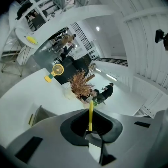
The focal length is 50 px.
Input: Please estimate how far the surface at (49, 83) lies from the surface at (129, 57). [centimetres] Round it.
Output: about 213 cm
Input: Depth estimate for the surface at (129, 57), please. [centimetres] Round it.
Output: about 114 cm
Input: hey which is further back, the surface at (113, 65) or the surface at (65, 104)
Output: the surface at (113, 65)
Input: Depth order question: does the surface at (108, 80) come after the surface at (124, 79) going away from the camera?
Output: yep
Input: What's the depth of the surface at (49, 83) in this frame in centimetres? Round it.
Output: about 34 cm
Input: How far does the surface at (76, 86) lie from the point of view of this shot in centimetres? Round it.
Output: about 37 cm
